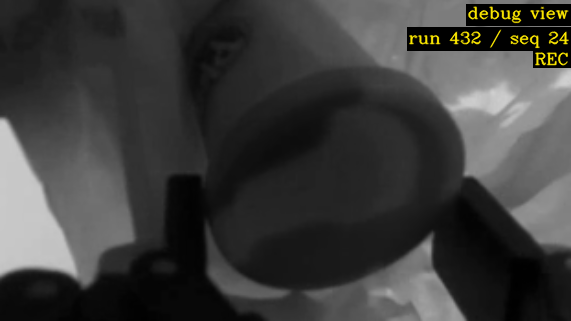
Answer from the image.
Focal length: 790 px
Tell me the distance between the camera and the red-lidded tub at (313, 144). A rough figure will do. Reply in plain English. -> I'd say 0.14m.
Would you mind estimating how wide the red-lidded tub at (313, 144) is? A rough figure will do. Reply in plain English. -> Close to 0.06m.
